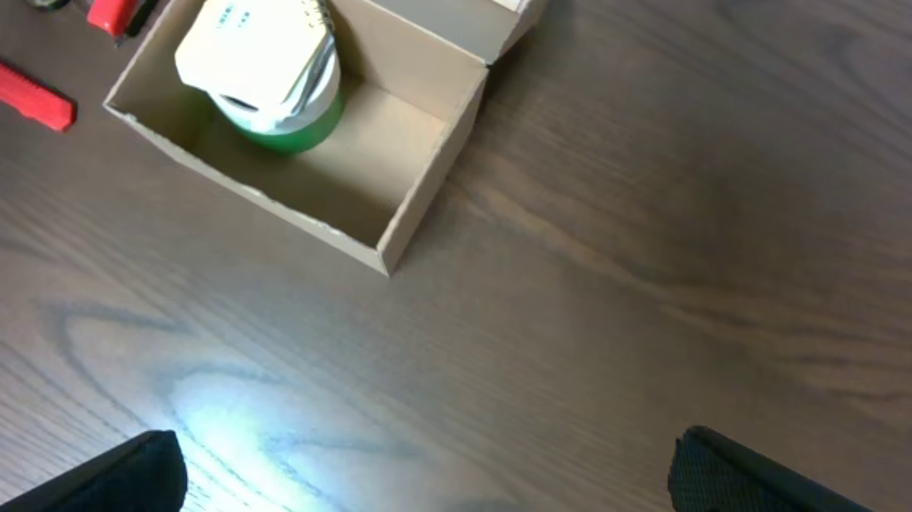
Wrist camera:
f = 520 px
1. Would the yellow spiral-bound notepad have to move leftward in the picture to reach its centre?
no
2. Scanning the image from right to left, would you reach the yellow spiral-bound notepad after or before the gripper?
after
